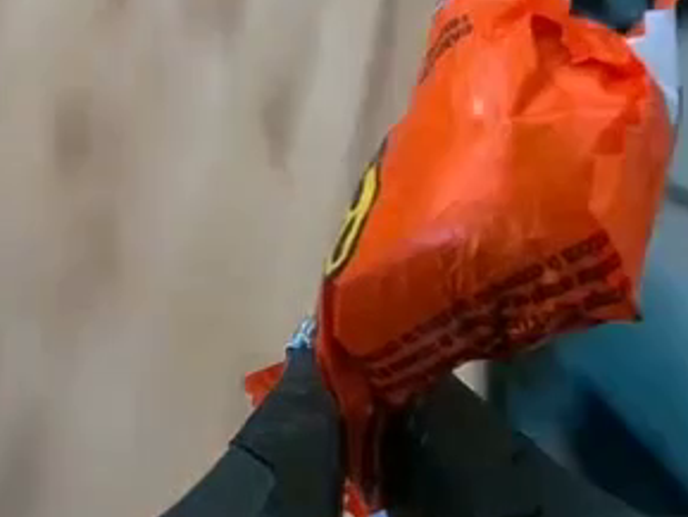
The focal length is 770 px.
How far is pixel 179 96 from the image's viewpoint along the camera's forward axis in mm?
453

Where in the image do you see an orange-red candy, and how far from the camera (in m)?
(496, 198), 0.075 m

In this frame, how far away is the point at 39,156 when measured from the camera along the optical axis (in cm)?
40.2

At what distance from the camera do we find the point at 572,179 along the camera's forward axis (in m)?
0.074

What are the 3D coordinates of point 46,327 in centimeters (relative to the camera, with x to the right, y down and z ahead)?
(-14.4, 3.3, 36.3)

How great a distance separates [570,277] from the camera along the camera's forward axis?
75 mm

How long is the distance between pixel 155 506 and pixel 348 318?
0.971 ft

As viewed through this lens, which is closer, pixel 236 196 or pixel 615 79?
pixel 615 79

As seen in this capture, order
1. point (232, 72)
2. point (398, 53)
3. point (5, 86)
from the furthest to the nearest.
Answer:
point (398, 53) > point (232, 72) > point (5, 86)

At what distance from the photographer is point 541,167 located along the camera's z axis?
75 mm

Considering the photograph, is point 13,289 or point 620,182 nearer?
point 620,182

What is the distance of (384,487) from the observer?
0.089m

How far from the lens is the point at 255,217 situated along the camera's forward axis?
0.435 metres

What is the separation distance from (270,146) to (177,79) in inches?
2.72

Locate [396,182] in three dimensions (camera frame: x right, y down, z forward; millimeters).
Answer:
(5, -8, 84)

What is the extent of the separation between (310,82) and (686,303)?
0.474 meters

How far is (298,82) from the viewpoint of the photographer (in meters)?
0.492

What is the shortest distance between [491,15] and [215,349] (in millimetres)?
324
